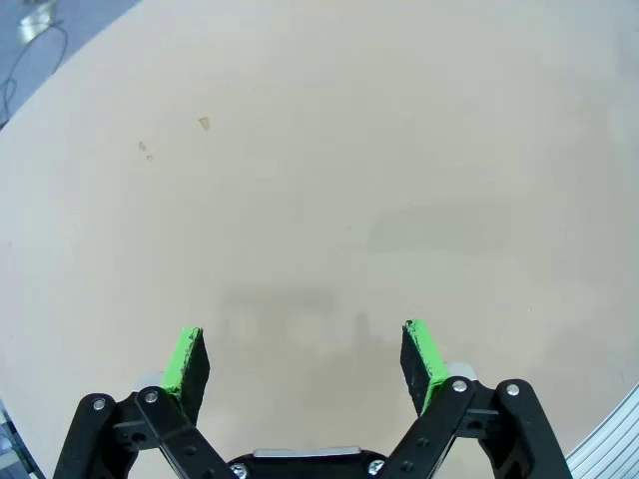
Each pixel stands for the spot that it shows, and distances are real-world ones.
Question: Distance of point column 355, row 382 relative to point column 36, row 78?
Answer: The Euclidean distance from point column 36, row 78 to point column 355, row 382 measures 189.8 centimetres.

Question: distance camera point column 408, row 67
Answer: From the lens, point column 408, row 67 is about 26.6 centimetres away.

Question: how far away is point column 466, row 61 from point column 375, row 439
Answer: The estimated distance from point column 466, row 61 to point column 375, row 439 is 31.1 centimetres.

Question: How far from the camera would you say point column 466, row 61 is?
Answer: As far as I can tell, point column 466, row 61 is 26.3 centimetres from the camera.

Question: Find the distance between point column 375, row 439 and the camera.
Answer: Looking through the camera, point column 375, row 439 is about 23.3 centimetres away.

